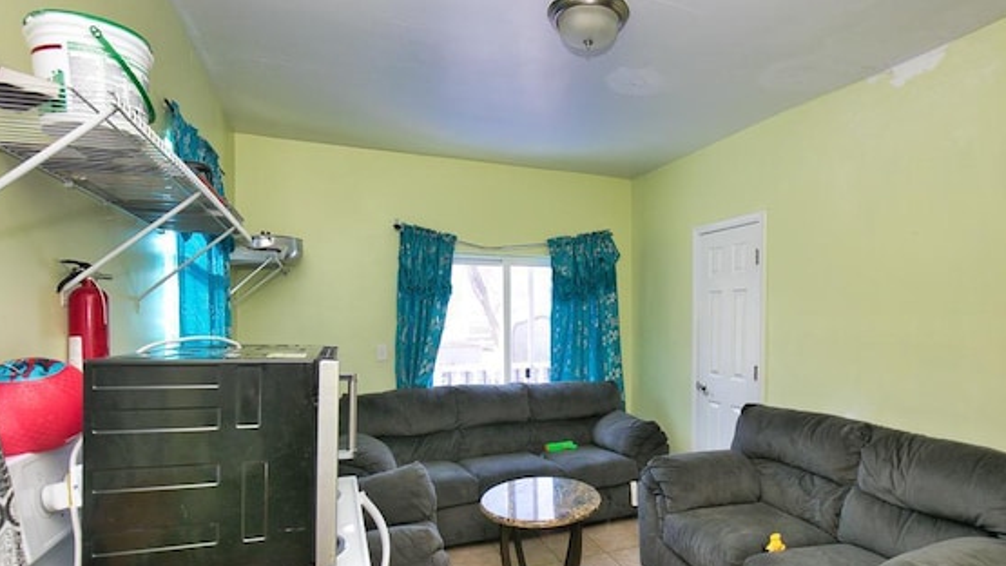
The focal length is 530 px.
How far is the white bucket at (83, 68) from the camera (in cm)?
92.2
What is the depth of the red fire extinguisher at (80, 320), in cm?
123.8
